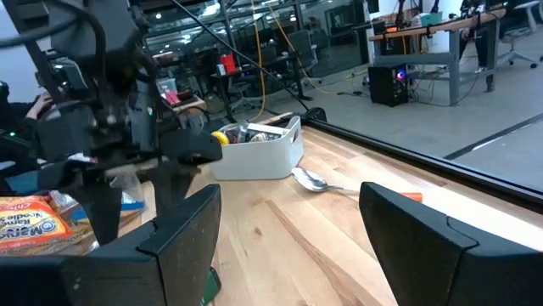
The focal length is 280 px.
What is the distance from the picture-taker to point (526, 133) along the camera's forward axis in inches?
87.36

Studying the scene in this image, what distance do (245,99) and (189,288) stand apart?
4941mm

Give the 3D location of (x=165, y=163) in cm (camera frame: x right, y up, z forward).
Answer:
(-9.6, -1.0, 25.5)

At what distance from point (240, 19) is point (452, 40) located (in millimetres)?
3000

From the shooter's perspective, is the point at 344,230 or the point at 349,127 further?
the point at 349,127

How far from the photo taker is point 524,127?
2.326 m

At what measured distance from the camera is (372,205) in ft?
0.340

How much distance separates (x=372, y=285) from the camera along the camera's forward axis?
27.8 cm

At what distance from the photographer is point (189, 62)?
4194 mm

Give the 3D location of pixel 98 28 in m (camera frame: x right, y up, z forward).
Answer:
(-0.131, 0.095, 0.208)

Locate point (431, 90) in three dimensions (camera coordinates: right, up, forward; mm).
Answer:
(2056, 789, 3493)

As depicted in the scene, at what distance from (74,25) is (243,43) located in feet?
15.115

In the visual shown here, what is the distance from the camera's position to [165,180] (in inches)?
10.09

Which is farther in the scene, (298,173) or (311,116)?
(311,116)

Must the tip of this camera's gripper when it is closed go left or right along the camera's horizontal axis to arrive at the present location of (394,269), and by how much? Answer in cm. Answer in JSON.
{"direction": "right", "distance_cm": 3.0}

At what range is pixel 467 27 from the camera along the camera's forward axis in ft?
8.563

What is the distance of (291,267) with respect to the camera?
1.066 feet

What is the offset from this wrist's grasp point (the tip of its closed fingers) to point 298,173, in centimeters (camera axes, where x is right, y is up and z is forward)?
(3.9, -1.9, 38.1)

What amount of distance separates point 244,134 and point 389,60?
3398 mm

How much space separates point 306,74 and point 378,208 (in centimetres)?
508.3

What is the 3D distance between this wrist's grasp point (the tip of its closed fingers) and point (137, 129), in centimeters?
20.0

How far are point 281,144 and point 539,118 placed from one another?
3.004 metres

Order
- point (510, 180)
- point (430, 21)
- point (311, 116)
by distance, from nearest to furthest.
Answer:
point (510, 180)
point (311, 116)
point (430, 21)

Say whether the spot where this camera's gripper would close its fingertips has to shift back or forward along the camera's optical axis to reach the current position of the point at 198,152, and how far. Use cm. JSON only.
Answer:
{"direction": "forward", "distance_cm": 14.5}

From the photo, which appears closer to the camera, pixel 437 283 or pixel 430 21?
pixel 437 283

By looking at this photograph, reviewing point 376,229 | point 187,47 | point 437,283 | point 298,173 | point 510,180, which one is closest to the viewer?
point 437,283

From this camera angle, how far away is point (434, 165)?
42.2 cm
